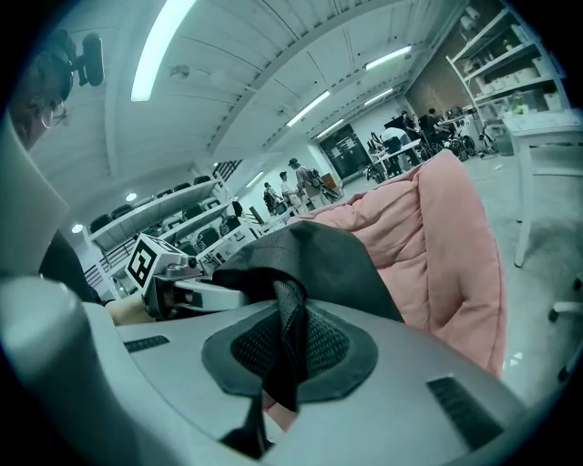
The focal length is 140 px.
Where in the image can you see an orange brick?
Not in frame
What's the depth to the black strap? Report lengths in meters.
0.09
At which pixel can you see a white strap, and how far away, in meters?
White strap not visible
